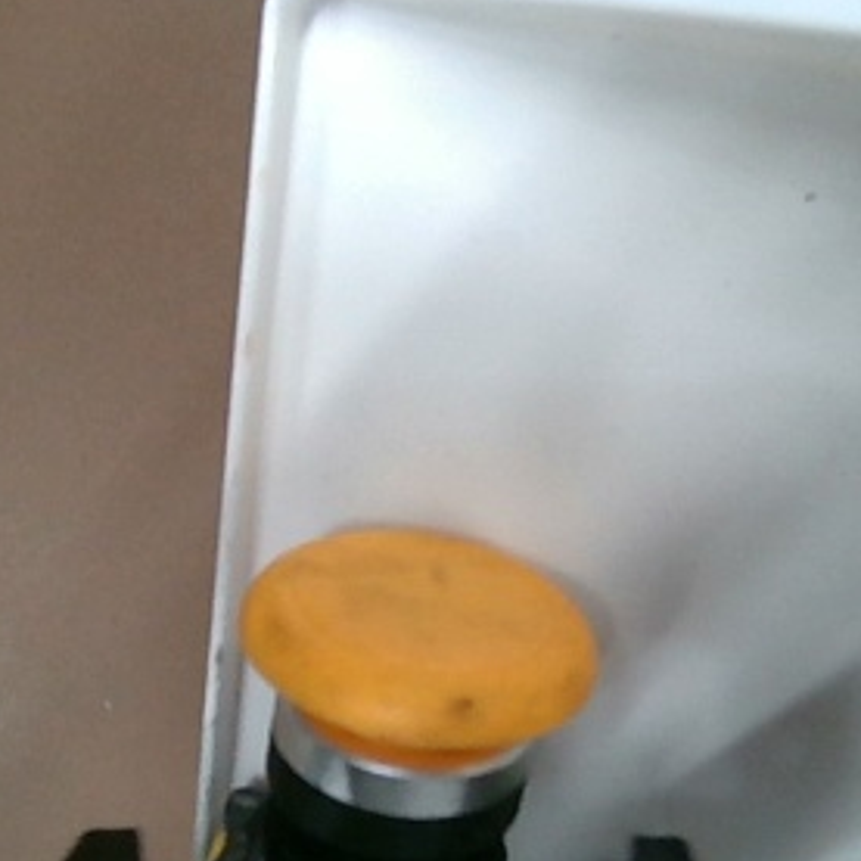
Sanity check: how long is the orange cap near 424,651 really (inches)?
That's around 1.6 in.
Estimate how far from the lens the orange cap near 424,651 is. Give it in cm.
The camera is 12.9 cm from the orange cap near 424,651.
